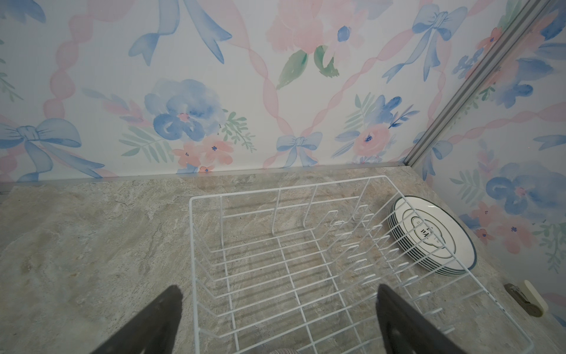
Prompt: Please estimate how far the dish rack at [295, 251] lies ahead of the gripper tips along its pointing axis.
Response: 26 cm

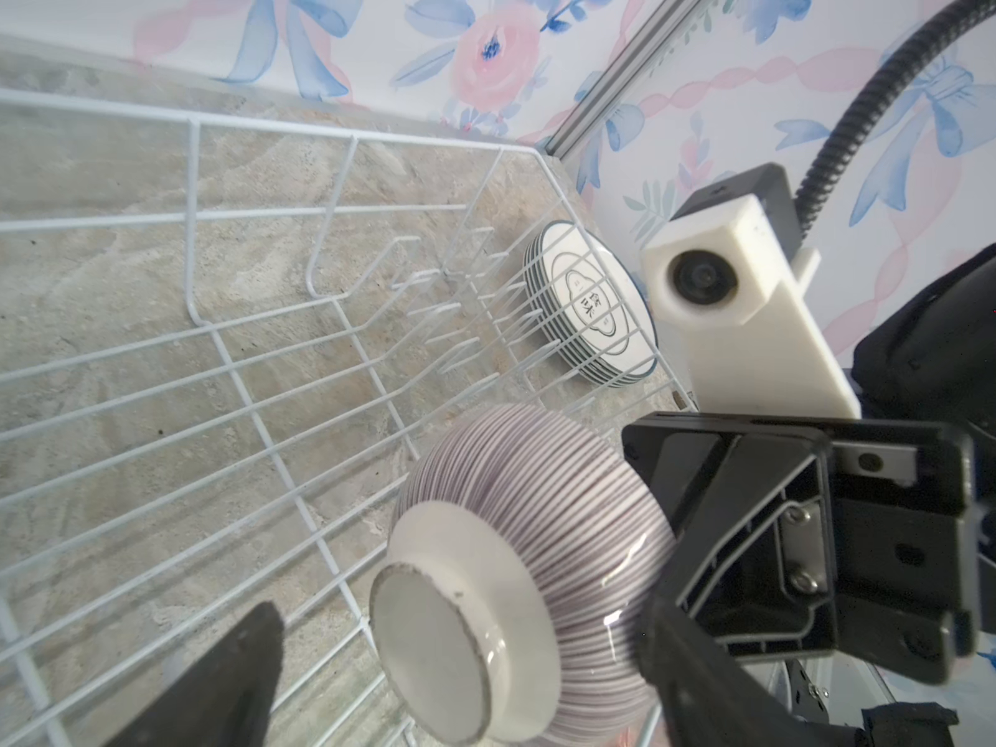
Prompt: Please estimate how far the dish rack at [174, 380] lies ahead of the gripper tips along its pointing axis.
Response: 15 cm

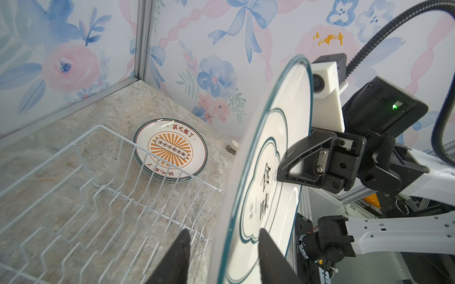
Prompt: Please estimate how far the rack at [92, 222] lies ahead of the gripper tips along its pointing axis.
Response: 15 cm

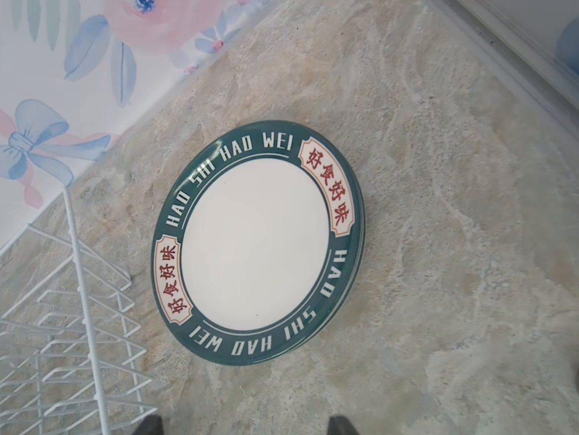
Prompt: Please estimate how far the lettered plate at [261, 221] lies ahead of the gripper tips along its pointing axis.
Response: 21 cm

